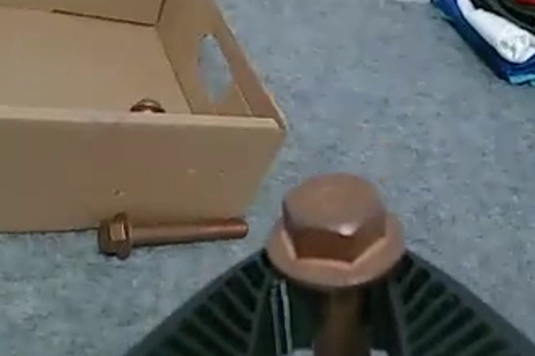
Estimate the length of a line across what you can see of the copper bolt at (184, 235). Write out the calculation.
Physical size ≈ 7.4 cm
Edge pixels: (98, 235), (246, 235)
Size in the image = 246 - 98 = 148 px
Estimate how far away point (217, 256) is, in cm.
36.5
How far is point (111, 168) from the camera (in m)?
0.321
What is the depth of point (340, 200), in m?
0.113
